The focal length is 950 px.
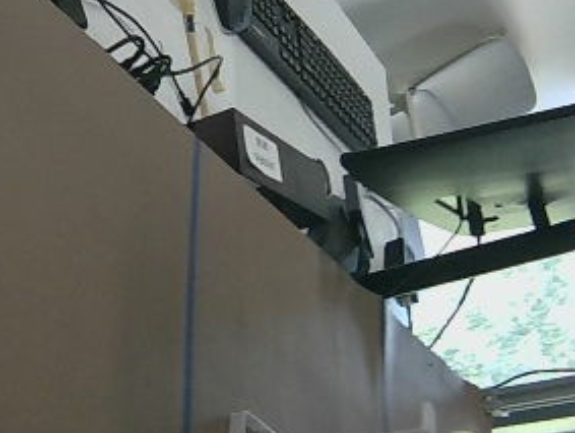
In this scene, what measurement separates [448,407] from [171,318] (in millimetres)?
661

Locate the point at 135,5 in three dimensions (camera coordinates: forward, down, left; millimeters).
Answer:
(1045, -237, 170)

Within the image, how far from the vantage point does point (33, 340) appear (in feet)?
1.965

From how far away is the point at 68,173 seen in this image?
0.679 m

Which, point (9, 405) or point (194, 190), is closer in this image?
point (9, 405)

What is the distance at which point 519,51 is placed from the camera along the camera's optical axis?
2526 mm

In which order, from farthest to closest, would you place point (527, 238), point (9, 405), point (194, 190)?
point (527, 238), point (194, 190), point (9, 405)

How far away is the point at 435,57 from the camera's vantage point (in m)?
2.736

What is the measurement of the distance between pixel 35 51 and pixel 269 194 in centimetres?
44.9

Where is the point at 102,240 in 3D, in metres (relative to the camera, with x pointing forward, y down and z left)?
(0.697, 0.018, 0.138)

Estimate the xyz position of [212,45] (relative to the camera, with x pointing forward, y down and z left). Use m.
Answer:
(1.194, -0.217, 0.096)

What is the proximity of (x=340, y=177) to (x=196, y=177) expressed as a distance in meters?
0.645

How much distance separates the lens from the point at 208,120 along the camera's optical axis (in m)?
1.054

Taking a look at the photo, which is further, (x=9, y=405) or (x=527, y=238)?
(x=527, y=238)

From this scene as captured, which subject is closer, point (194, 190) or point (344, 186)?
point (194, 190)

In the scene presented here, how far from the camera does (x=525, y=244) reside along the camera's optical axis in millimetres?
1249

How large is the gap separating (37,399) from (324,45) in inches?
42.65

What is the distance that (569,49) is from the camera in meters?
2.722

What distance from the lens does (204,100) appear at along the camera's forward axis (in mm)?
1120

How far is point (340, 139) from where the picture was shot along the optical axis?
60.08 inches

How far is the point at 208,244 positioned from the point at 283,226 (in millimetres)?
167

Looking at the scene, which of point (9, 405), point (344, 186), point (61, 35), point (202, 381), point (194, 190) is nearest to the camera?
point (9, 405)

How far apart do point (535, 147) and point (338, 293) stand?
0.892ft
